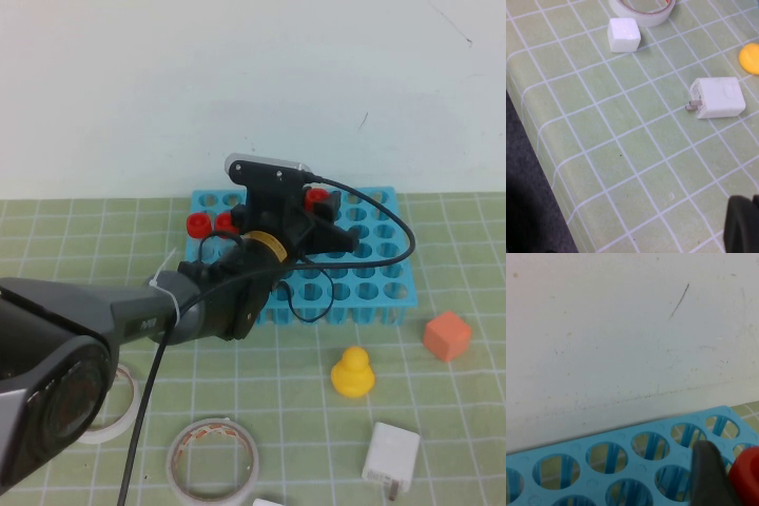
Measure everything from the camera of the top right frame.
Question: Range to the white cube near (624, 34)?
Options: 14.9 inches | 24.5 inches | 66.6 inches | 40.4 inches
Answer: 14.9 inches

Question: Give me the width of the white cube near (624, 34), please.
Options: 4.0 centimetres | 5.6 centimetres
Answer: 4.0 centimetres

